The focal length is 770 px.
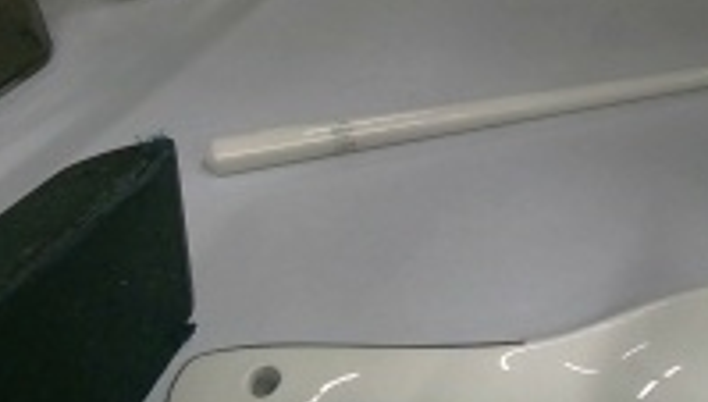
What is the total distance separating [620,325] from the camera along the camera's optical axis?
0.501ft

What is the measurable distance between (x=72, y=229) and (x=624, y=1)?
210mm

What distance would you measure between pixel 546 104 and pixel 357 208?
6.0 centimetres

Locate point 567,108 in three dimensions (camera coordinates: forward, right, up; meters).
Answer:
(0.207, 0.059, 0.025)

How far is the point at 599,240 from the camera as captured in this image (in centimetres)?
18.1

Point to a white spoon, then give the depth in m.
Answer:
(571,385), 0.146 m

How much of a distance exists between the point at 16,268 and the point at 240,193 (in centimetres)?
12.7

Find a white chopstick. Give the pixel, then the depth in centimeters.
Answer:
(571, 97), 20.7 centimeters

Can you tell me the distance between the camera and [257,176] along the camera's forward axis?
198mm

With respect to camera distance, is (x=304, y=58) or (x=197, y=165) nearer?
(x=197, y=165)

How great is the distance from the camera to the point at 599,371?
0.15m

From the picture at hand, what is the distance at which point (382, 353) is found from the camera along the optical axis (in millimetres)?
153

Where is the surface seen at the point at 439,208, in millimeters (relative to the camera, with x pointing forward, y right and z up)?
(190, 21, -2)

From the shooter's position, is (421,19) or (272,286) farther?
(421,19)

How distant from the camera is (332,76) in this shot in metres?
0.22

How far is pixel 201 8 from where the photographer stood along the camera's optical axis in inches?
9.41

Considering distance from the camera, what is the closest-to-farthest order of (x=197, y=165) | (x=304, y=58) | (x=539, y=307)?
(x=539, y=307), (x=197, y=165), (x=304, y=58)

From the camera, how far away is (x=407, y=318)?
0.560 ft
